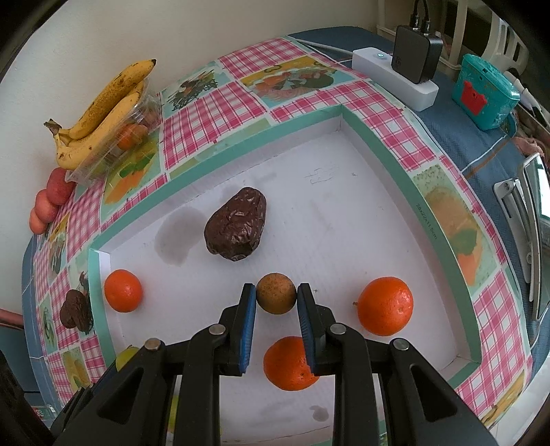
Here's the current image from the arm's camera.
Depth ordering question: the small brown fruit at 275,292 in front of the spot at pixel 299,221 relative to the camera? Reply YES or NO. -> YES
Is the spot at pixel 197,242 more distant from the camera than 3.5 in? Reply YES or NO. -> YES
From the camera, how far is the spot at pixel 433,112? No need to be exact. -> 0.16 m
